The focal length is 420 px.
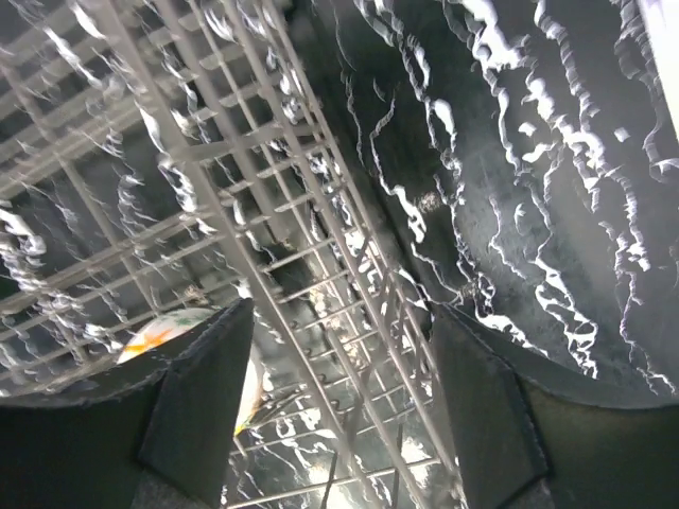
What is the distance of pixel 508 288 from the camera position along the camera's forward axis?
1.213 ft

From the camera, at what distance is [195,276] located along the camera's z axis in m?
0.413

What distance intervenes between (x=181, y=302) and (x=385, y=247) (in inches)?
8.57

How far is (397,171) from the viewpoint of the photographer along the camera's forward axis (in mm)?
349

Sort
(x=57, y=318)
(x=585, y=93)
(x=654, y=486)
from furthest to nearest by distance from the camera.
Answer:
(x=57, y=318), (x=585, y=93), (x=654, y=486)

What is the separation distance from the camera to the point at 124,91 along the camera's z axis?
36.0cm

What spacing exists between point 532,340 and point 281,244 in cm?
24.9

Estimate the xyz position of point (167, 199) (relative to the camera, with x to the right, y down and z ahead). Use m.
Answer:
(-0.166, -0.056, 0.389)

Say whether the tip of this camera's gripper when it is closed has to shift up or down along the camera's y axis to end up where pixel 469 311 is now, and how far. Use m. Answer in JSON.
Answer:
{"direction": "down", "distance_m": 0.029}

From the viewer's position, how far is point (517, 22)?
30.0 cm

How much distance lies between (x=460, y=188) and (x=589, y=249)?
0.121m

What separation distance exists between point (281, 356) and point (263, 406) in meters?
0.071

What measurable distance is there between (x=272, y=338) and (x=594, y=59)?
0.365 metres

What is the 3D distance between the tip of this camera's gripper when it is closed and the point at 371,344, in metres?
0.270

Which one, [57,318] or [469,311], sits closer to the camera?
[469,311]

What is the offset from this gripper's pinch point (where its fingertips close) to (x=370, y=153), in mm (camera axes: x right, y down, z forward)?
(24, -108, 198)

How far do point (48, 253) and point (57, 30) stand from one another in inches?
8.50

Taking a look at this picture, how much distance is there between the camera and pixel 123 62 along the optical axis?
0.352 m

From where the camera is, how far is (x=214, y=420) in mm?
93

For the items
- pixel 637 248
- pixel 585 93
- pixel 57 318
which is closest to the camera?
pixel 585 93

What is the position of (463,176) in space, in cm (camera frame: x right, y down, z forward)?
(9.9, -6.8, 34.3)

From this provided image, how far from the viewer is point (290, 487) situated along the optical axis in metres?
0.494

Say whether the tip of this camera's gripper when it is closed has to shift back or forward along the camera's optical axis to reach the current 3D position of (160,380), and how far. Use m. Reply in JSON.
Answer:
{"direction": "back", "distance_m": 0.068}

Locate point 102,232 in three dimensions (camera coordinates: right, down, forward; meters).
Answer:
(-0.241, -0.026, 0.412)

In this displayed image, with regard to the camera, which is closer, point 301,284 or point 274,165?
point 274,165

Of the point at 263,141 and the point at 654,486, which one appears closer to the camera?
the point at 654,486

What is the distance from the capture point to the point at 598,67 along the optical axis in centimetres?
30.2
